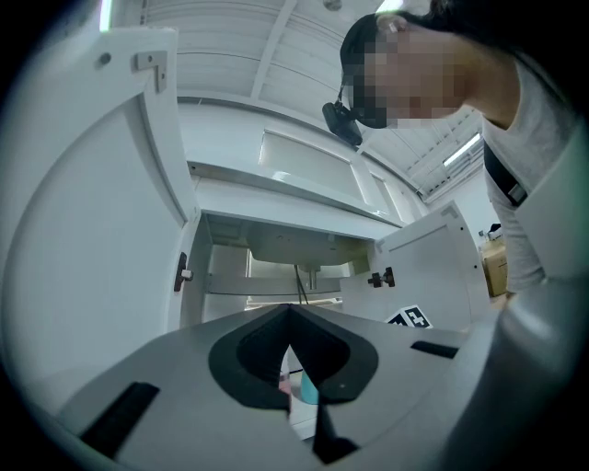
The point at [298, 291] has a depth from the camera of 27.1 inches.
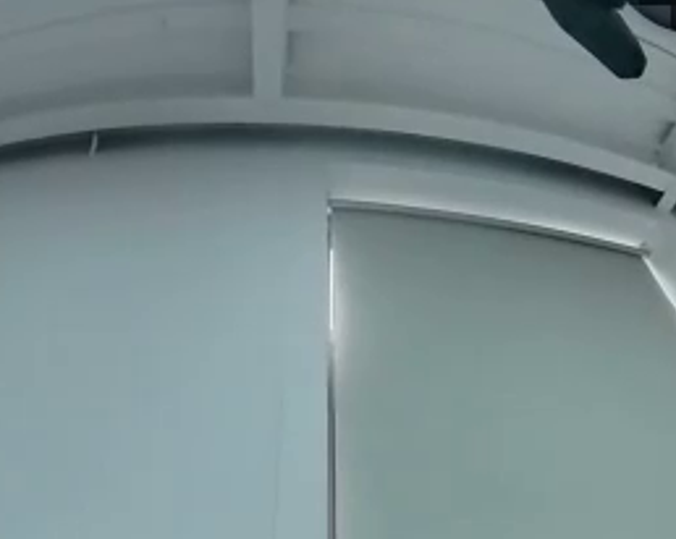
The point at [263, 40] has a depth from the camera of 53.4 inches.
